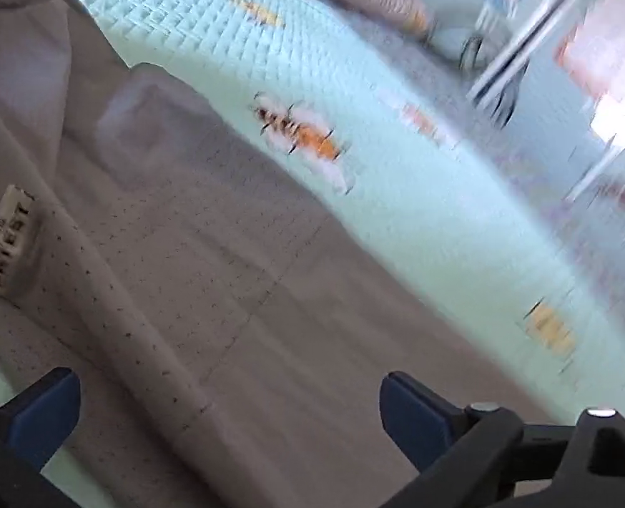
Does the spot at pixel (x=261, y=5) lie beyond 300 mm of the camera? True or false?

True.

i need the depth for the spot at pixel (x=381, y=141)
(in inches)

Approximately 20.8 in.

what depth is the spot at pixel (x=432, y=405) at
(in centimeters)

Approximately 10.4 cm.

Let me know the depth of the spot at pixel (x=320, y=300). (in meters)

Approximately 0.259 m.

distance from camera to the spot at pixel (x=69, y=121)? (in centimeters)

Approximately 23.3 cm.

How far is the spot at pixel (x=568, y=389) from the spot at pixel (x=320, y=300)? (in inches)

Approximately 11.2 in.

